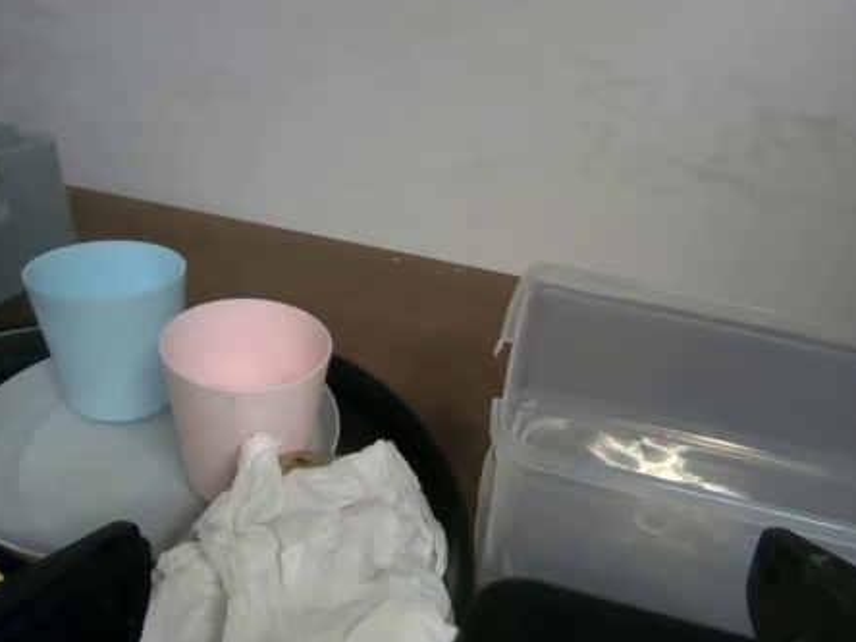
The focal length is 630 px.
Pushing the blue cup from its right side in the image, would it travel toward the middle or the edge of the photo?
the edge
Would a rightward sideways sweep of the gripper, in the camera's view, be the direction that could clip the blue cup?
no
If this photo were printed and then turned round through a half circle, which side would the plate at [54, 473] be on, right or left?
right
